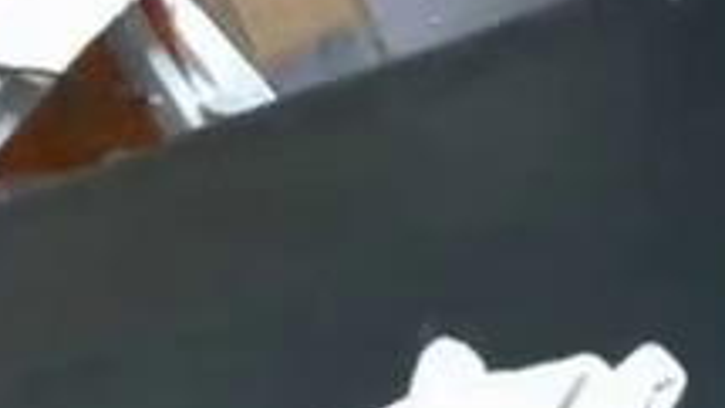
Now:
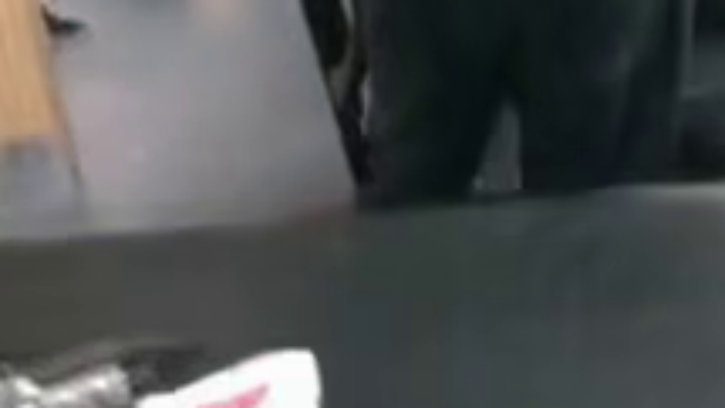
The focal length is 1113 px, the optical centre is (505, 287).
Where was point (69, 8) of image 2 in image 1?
out of view
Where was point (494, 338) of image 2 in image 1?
out of view
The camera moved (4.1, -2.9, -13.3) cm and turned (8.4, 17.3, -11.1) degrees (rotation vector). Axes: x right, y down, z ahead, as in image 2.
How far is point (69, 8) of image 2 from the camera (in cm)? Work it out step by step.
Same point in image 1: out of view, so can't triangulate
Depth by eye ≈ 420.1 cm
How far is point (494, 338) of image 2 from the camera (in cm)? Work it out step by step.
Same point in image 1: out of view, so can't triangulate
Depth by eye ≈ 56.3 cm
